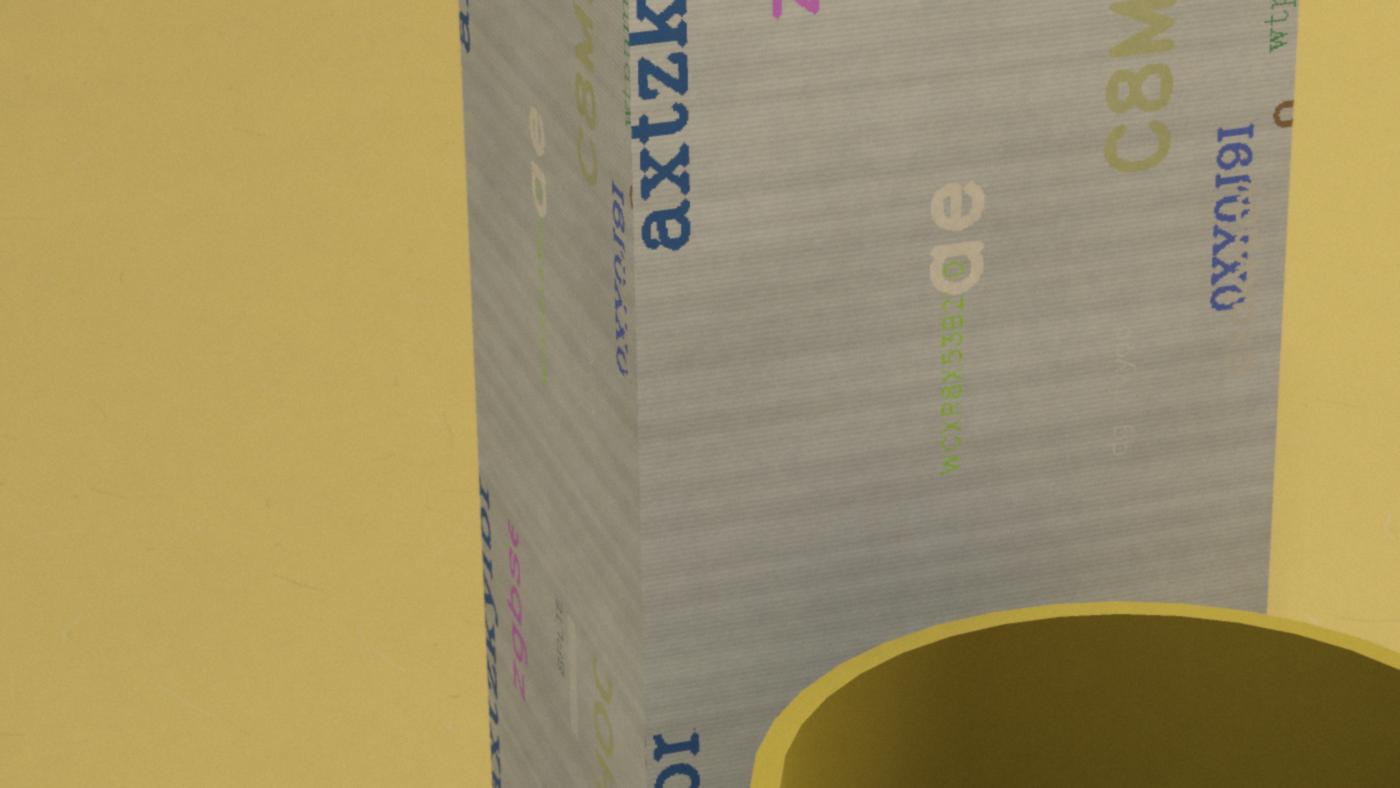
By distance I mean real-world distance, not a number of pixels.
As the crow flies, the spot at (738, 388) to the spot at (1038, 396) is 3.6 centimetres.
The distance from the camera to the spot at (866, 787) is 40.4 centimetres.
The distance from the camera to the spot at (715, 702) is 42.5 centimetres.
